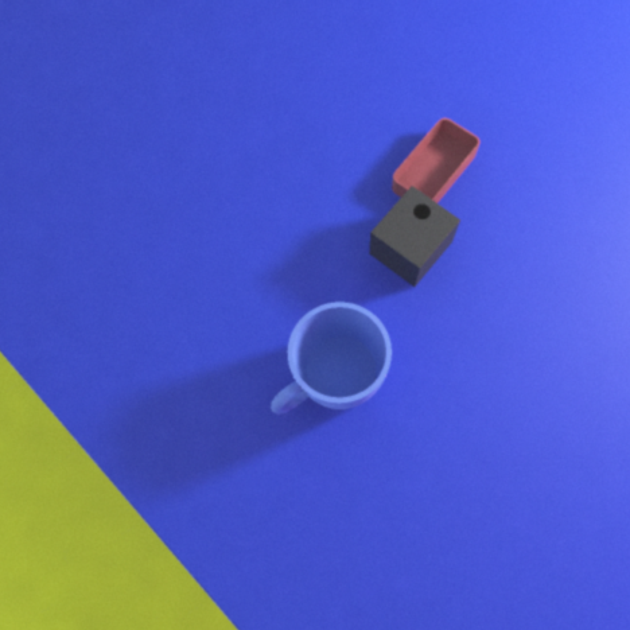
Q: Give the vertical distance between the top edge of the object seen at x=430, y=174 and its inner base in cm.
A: 1.9
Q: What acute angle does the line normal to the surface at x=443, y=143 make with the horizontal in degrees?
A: 90
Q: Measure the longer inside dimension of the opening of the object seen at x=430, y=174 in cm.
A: 8.6
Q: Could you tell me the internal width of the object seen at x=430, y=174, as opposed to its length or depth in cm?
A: 4.4
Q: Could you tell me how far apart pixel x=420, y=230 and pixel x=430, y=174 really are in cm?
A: 9.8
